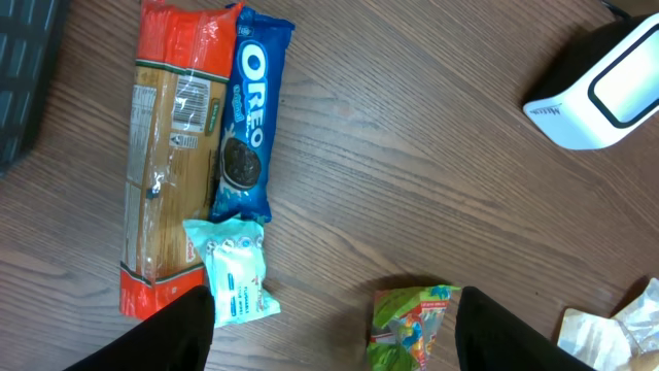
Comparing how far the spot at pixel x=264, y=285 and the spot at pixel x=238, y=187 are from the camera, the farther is the spot at pixel x=264, y=285.
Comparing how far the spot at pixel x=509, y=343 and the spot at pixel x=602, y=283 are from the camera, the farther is the spot at pixel x=602, y=283.
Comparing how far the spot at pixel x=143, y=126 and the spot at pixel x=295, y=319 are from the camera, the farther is the spot at pixel x=295, y=319.
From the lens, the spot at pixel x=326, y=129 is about 34.8 centimeters away.
